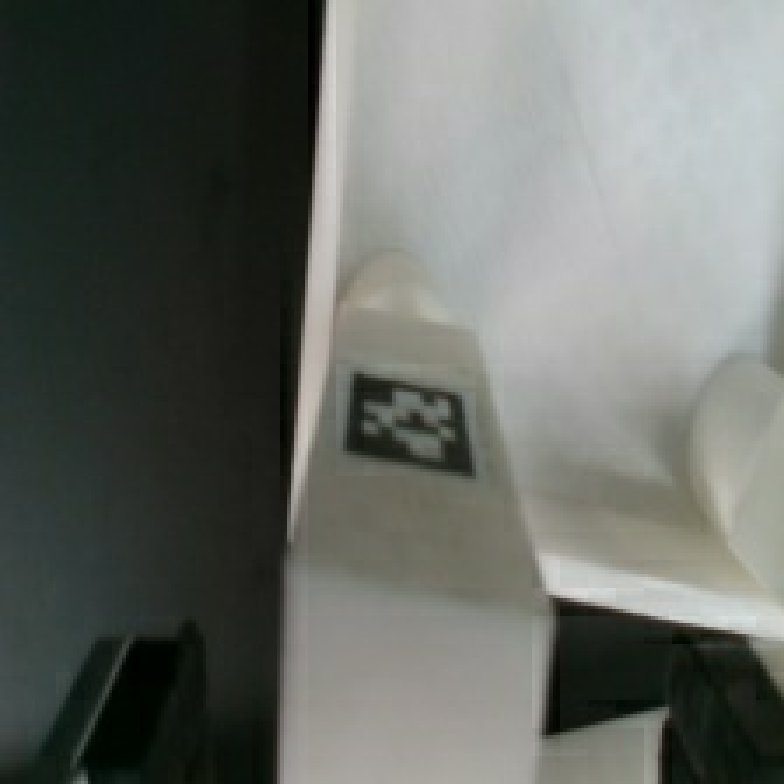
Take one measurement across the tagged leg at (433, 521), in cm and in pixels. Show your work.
Physical span ≈ 2.8 cm
Edge pixels: (299, 521), (519, 521)
Apparent span = 519 - 299 = 220 px
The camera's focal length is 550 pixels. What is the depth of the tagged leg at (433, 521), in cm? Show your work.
Depth = focal length * physical span / apparent span = 550 * 2.8 / 220 = 7.0 cm
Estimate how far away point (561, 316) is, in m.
0.168
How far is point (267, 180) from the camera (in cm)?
15.2
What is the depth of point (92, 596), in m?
0.166
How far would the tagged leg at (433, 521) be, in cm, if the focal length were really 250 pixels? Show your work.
Depth = focal length * physical span / apparent span = 250 * 2.8 / 220 = 3.2 cm
